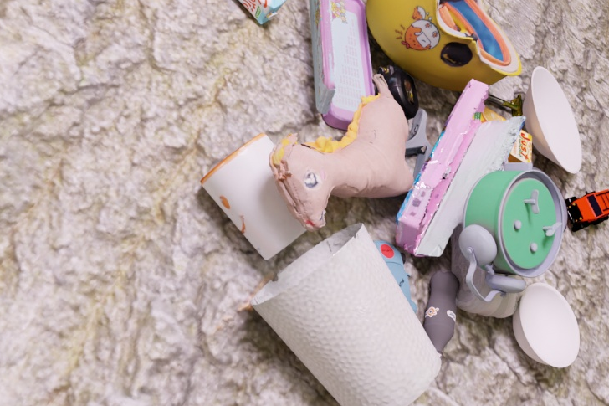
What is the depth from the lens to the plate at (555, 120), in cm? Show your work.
Opposite edges: (531, 74), (577, 172)
Physical size across the view: about 16.8 cm
Size in the image = sqrt((577 - 531)^2 + (172 - 74)^2) = 108 px
Focal length: about 770 px
Distance from the camera = focal length * physical size / size in the image = 770 * 16.8 / 108 = 119.8 cm
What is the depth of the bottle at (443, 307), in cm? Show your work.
Opposite edges: (443, 270), (438, 352)
Physical size across the view: about 9.7 cm
Size in the image = sqrt((443 - 438)^2 + (352 - 270)^2) = 82 px
Distance from the camera = focal length * physical size / size in the image = 770 * 9.7 / 82 = 91.1 cm
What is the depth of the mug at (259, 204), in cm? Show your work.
Opposite edges: (228, 155), (297, 238)
Physical size across the view: about 11.1 cm
Size in the image = sqrt((297 - 228)^2 + (238 - 155)^2) = 108 px
Distance from the camera = focal length * physical size / size in the image = 770 * 11.1 / 108 = 79.1 cm
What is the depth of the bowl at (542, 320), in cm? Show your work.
Opposite edges: (546, 283), (546, 365)
Physical size across the view: about 10.5 cm
Size in the image = 365 - 283 = 82 px
Distance from the camera = focal length * physical size / size in the image = 770 * 10.5 / 82 = 98.6 cm
